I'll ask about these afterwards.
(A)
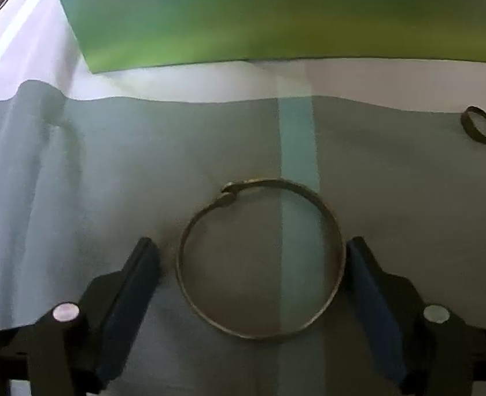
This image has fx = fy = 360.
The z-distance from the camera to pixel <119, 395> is 4 inches.
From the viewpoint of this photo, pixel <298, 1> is 5 inches away.
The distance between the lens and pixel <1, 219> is 5 inches.
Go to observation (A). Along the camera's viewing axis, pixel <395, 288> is 3 inches out.
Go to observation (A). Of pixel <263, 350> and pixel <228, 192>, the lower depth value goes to pixel <263, 350>.
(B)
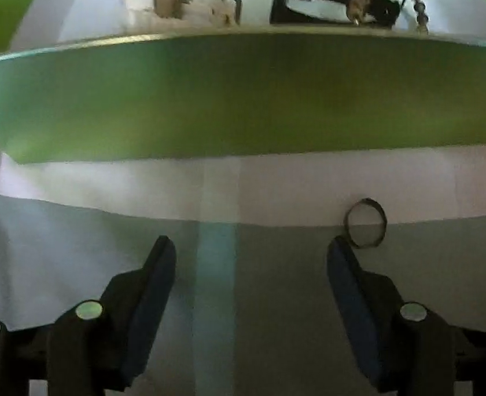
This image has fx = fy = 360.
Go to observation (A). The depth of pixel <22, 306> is 4 inches.
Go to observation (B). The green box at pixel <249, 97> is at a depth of 5 inches.
